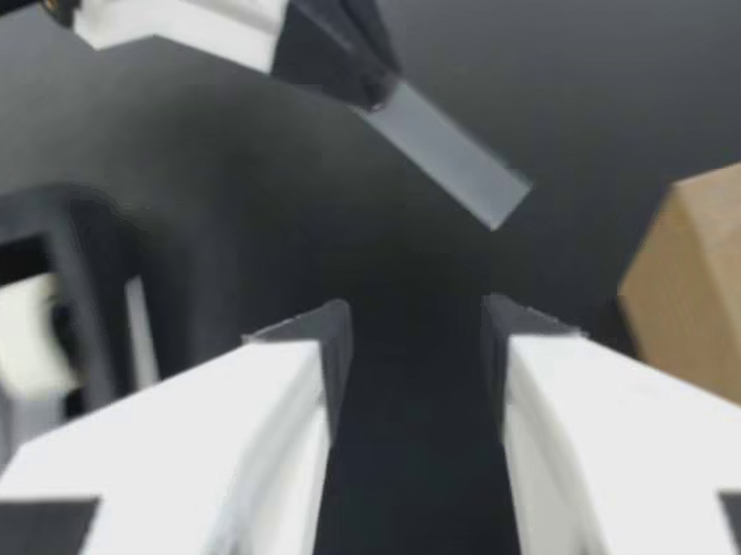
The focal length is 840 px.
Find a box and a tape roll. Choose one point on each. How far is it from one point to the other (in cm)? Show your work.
Box: pixel (724, 293), depth ≈ 25.2 cm
Tape roll: pixel (29, 361), depth ≈ 33.7 cm
Difference in the image plane ≈ 24.8 cm
Depth difference = 33.7 - 25.2 = 8.5 cm
Straight-line distance = √(difference in the image plane² + depth difference²) = √(24.8² + 8.5²) = 26.2 cm
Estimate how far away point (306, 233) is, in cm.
39.9
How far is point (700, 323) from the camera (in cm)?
27.9
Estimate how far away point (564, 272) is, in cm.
38.5
